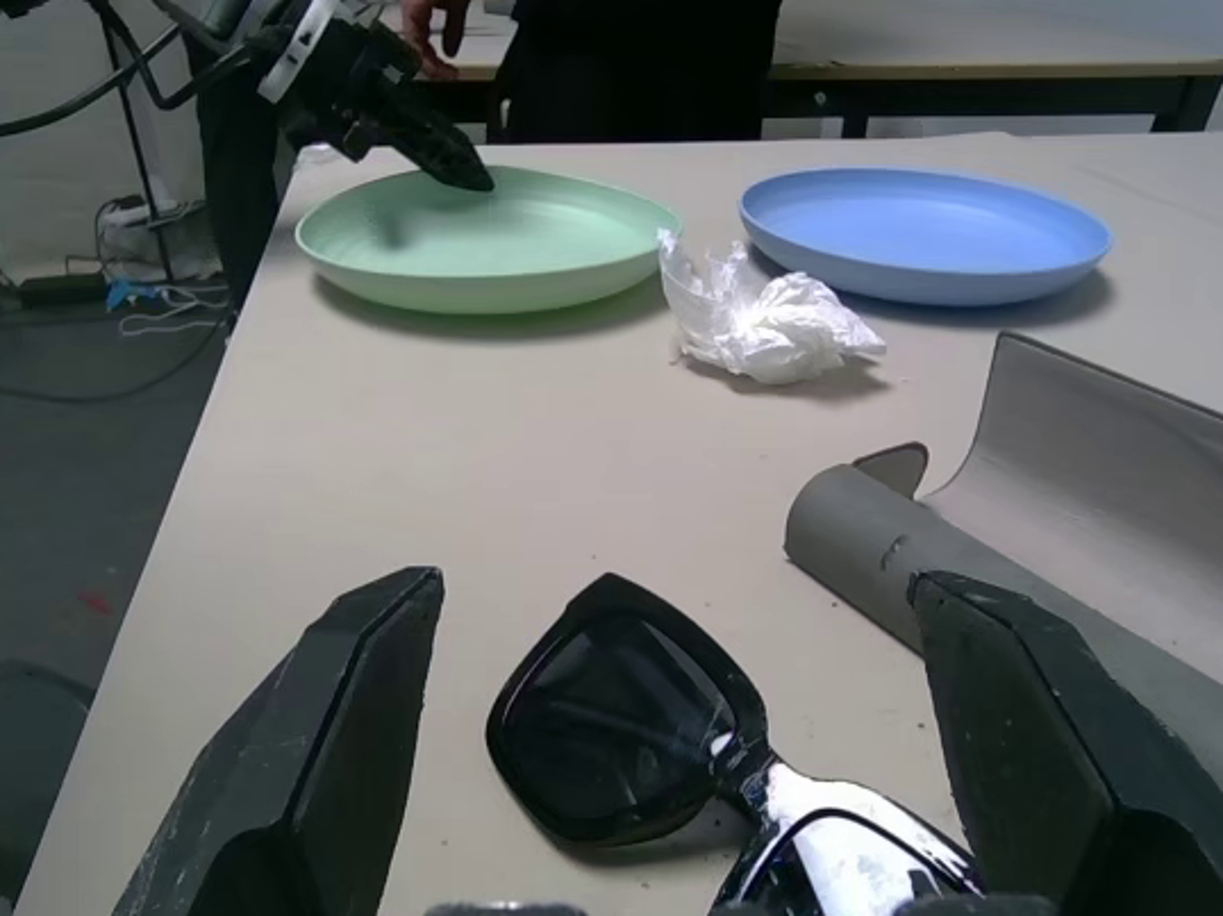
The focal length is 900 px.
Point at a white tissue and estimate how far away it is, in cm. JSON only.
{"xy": [774, 332], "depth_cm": 33.8}
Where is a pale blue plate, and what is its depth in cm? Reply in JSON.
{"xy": [910, 237], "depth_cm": 49.1}
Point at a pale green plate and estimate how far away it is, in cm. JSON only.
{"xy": [405, 242], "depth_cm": 47.3}
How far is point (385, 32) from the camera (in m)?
0.463
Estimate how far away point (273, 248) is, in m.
0.461
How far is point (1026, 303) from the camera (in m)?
0.432
